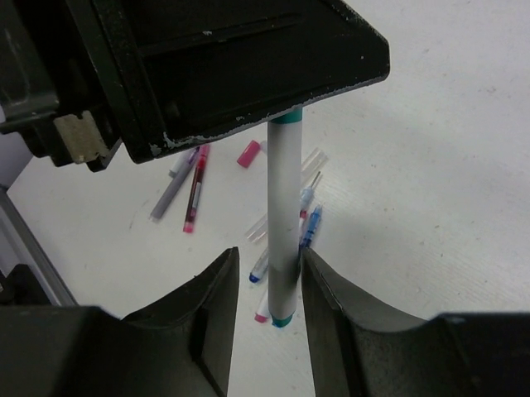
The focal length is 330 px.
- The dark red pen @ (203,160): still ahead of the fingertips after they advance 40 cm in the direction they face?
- nope
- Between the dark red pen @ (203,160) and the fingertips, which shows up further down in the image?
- The fingertips are further down in the image.
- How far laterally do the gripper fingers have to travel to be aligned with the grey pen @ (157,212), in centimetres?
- I'd say 13.2 cm to the left.
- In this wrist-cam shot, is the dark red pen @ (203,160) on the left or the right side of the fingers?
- Going by the photo, left.
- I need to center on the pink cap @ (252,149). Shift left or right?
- Left, I think.
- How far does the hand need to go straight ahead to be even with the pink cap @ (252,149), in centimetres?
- Roughly 19.2 cm.
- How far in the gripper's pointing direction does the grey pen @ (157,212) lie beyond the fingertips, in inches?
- That'd be 6.0 in.
